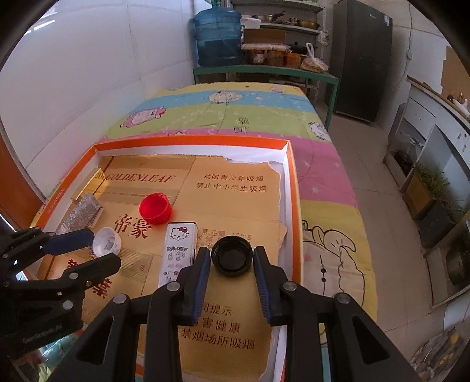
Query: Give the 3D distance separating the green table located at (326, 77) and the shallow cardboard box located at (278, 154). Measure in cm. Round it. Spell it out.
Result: Ninety-two centimetres
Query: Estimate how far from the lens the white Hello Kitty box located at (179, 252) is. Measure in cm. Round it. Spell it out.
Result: Thirteen centimetres
